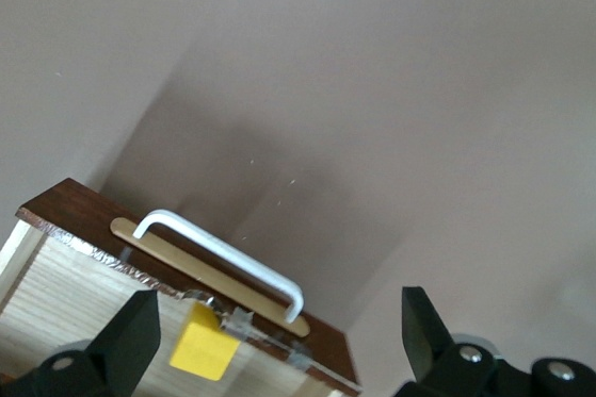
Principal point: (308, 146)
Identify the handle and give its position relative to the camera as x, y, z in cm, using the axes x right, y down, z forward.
[-7.3, 9.3, 36.4]
